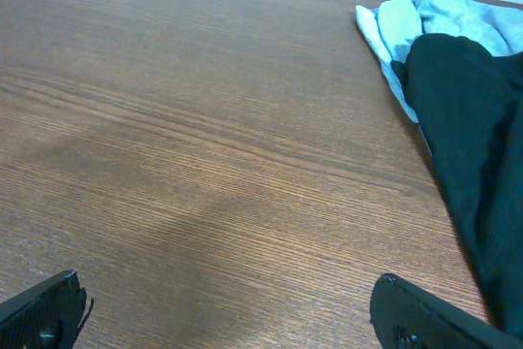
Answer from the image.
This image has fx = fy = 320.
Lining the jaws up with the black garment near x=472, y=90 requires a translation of 9 in right and 1 in up.
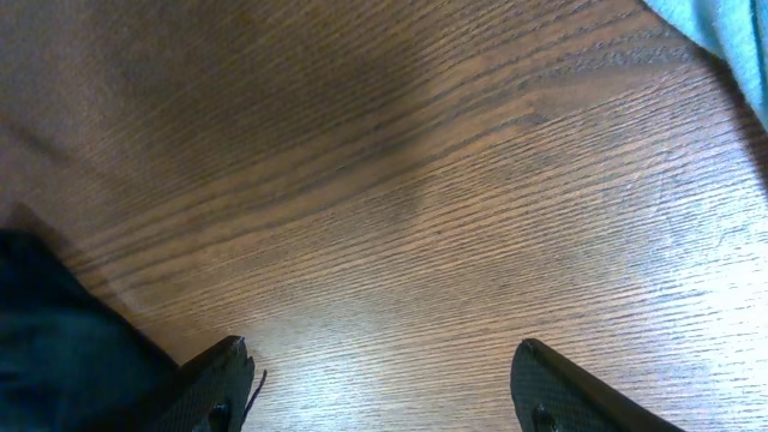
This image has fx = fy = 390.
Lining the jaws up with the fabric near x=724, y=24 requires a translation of 3 in right and 3 in up.
